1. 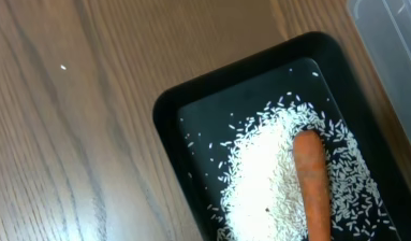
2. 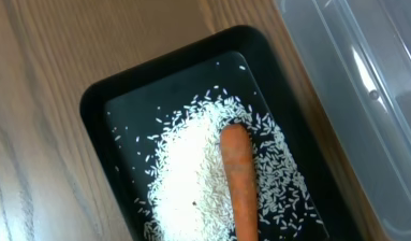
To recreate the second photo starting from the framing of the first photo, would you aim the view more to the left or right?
Right.
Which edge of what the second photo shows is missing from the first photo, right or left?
Right.
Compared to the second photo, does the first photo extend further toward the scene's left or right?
Left.
